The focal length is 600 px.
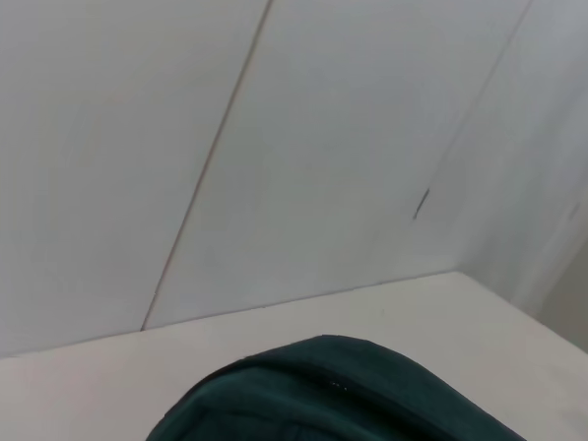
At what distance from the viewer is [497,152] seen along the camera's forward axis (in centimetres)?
83.3

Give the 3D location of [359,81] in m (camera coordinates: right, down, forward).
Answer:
(0.056, -0.120, 0.516)

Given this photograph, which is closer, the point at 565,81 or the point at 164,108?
the point at 164,108

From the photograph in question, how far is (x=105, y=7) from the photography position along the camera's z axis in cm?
32.3

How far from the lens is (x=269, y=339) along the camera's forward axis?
0.573m

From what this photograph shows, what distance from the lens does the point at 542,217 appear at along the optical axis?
118.0 centimetres

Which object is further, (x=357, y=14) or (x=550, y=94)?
(x=550, y=94)

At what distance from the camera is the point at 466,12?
580 millimetres

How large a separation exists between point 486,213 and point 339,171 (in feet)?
1.456

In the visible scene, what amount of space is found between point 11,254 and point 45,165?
0.062 metres

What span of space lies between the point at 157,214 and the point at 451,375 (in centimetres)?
40.0

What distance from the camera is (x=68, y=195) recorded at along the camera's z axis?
14.61 inches

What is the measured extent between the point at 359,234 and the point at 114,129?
36.7 centimetres

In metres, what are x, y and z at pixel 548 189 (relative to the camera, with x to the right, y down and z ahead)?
(0.460, -0.056, 1.105)

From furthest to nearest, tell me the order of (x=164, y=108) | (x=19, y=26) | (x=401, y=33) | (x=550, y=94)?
1. (x=550, y=94)
2. (x=401, y=33)
3. (x=164, y=108)
4. (x=19, y=26)

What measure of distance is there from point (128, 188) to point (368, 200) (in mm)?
310

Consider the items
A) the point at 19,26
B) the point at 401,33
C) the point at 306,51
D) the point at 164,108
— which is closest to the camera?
the point at 19,26

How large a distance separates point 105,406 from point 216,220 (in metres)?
0.161

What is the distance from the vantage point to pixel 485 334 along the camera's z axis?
0.818 m

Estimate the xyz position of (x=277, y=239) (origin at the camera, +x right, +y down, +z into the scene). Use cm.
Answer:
(-1.6, 1.8, 56.3)

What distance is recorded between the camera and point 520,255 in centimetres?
122.7

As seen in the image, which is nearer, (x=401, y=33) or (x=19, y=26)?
(x=19, y=26)

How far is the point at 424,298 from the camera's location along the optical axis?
838mm
